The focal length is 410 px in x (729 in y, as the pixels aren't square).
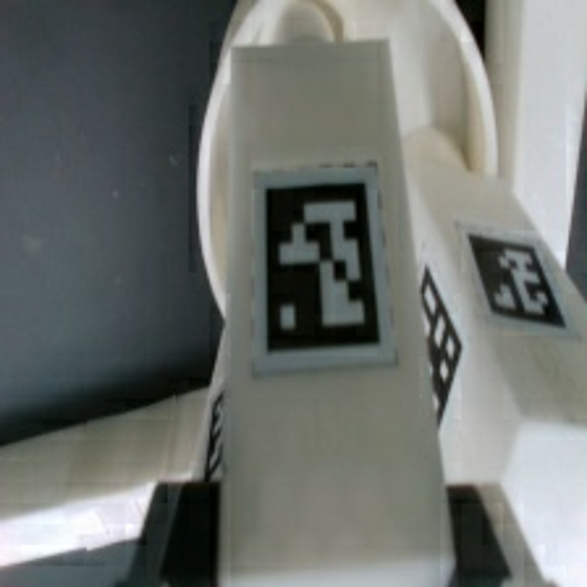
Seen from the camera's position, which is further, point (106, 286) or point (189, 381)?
point (189, 381)

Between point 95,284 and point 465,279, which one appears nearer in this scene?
point 465,279

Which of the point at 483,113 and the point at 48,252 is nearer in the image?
the point at 483,113

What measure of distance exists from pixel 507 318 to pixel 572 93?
0.183ft

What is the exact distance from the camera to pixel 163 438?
0.205 metres

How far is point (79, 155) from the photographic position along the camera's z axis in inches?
6.68

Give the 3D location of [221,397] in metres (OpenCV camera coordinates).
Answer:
(-0.026, 0.021, 0.140)

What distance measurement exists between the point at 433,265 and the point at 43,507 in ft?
0.642

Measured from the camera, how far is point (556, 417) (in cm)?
8.9

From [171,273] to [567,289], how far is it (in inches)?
6.01

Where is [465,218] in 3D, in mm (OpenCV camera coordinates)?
(50, -12, 124)

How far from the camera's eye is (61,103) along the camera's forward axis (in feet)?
0.530

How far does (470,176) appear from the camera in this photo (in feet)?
0.445

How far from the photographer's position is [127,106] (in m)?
0.162

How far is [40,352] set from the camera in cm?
20.7

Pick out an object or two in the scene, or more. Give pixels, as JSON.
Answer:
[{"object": "stool leg", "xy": [321, 263]}]

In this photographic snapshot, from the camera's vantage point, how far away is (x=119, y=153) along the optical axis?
0.169 metres
